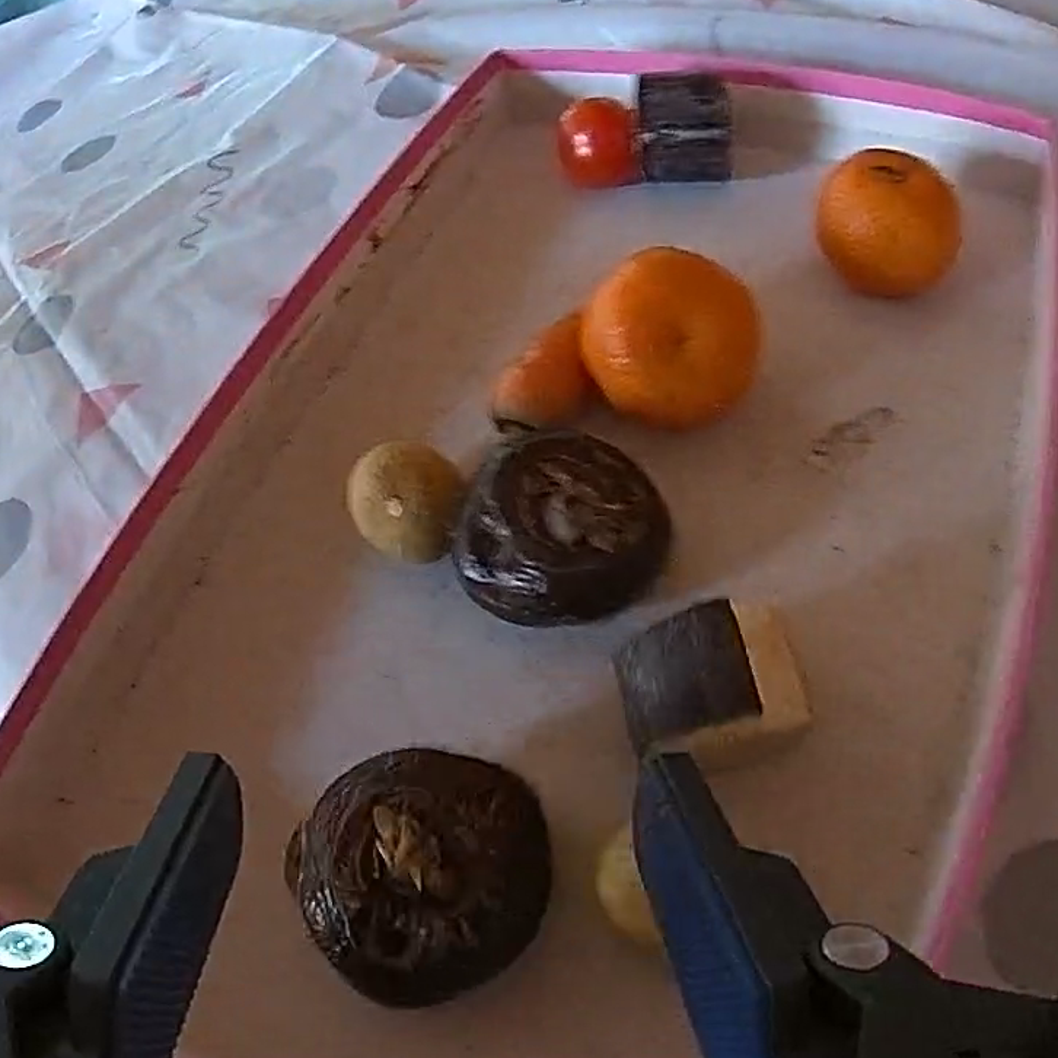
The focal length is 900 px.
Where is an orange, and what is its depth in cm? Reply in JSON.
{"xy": [669, 340], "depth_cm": 18.8}
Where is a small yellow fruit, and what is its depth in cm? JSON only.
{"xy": [401, 484], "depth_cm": 19.8}
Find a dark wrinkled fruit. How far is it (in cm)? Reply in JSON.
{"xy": [418, 873], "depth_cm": 14.7}
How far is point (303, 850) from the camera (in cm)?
16.2
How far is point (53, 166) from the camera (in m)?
0.42
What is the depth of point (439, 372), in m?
0.24
